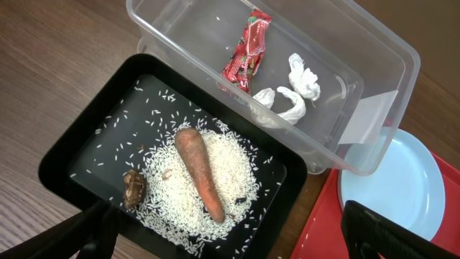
**Question:** Is the shallow black rectangular tray at pixel (93,144) positioned to the left or right of the gripper in this frame? Reply in plain English.
**Answer:** Confirmed: left.

**Question:** Would moving the gripper 11 centimeters in its pointing direction leave it still before the shallow black rectangular tray at pixel (93,144)? Yes or no?
**Answer:** yes

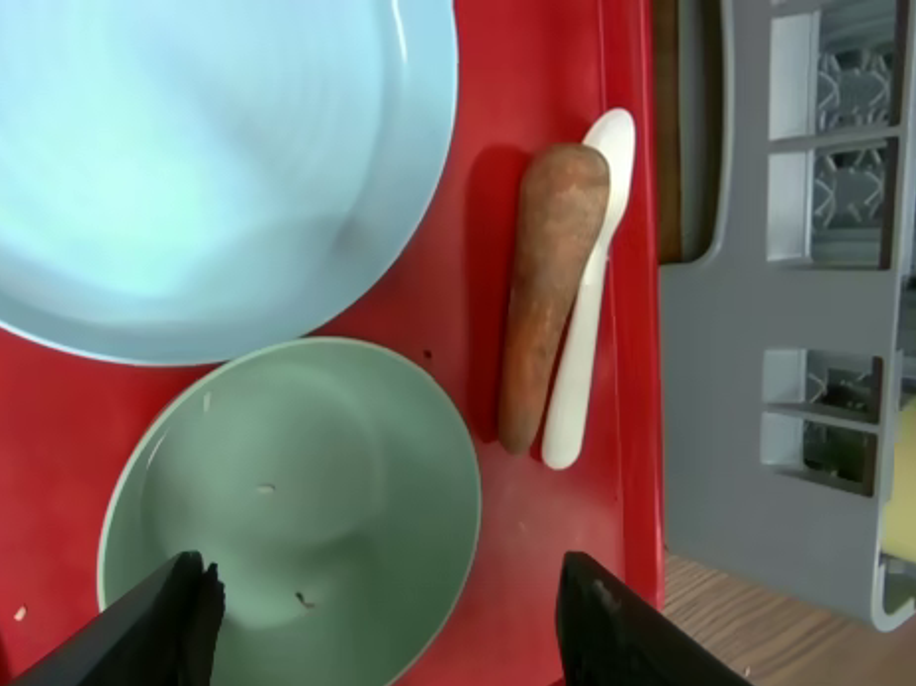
**Question:** Is the pale green bowl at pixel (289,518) positioned to the left or right of the gripper in this frame? Reply in plain English.
**Answer:** Confirmed: left.

**Question:** Would moving the gripper 23 centimeters in its pointing direction leave it still before the pale green bowl? Yes or no?
**Answer:** no

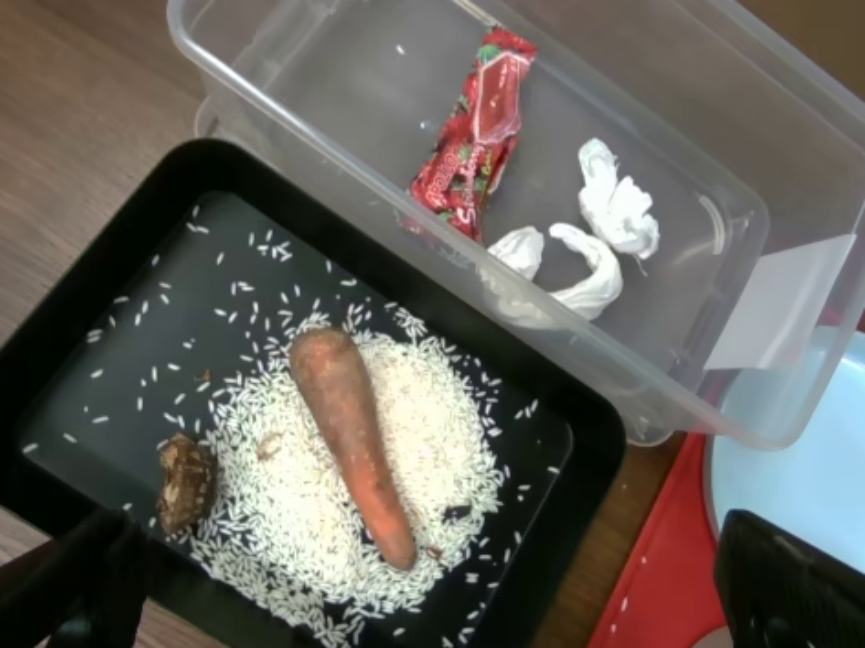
**Question:** Is the red wrapper at pixel (474,129) positioned to the left or right of the gripper in this frame? Reply in plain English.
**Answer:** Confirmed: right.

**Question:** Would moving the gripper 10 centimeters in its pointing direction leave it still before the carrot at pixel (350,440)? Yes or no?
**Answer:** yes

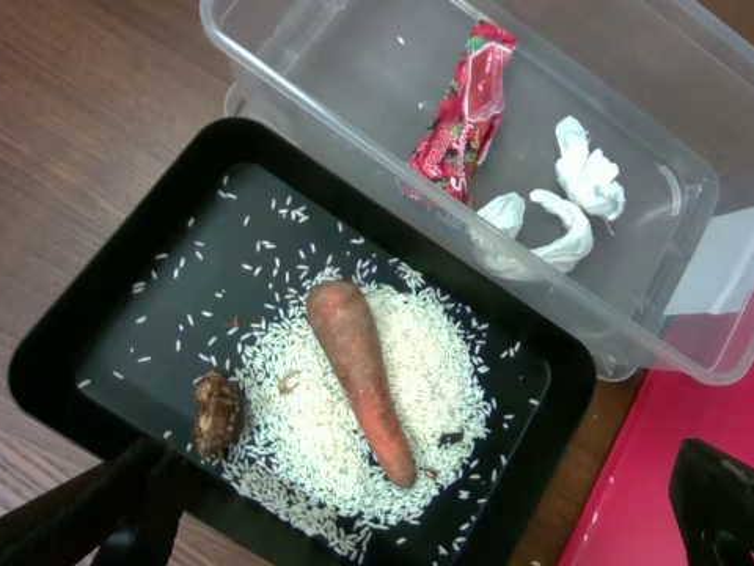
**Question:** Is the black tray at pixel (98,315) positioned to the left or right of the gripper in this frame? Reply in plain English.
**Answer:** Confirmed: left.

**Question:** Would moving the gripper 10 centimeters in its pointing direction leave it still before the black tray at pixel (98,315)? Yes or no?
**Answer:** yes

